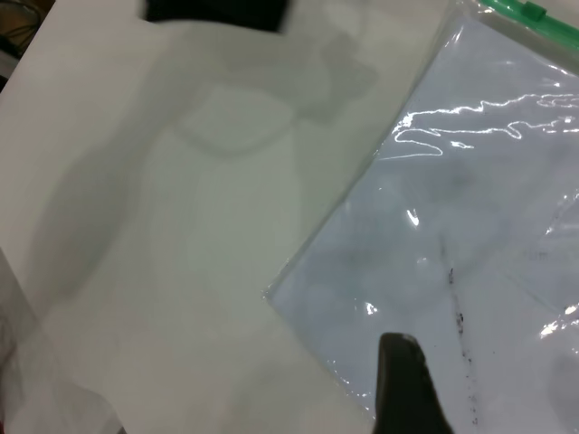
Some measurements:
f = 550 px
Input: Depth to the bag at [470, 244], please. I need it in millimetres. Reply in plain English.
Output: In camera coordinates, the bag at [470, 244] has a depth of 307 mm.
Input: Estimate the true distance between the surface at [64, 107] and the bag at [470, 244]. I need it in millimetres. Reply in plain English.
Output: The segment joining the surface at [64, 107] and the bag at [470, 244] has a length of 449 mm.
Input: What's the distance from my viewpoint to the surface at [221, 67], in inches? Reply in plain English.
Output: Relative to the camera, the surface at [221, 67] sits at a depth of 18.1 in.
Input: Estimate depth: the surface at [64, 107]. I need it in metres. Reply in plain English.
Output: The surface at [64, 107] lies at roughly 0.578 m from the camera.
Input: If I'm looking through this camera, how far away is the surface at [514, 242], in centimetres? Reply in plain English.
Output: The estimated depth of the surface at [514, 242] from the camera is 29.4 cm.
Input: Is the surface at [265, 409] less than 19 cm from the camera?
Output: no
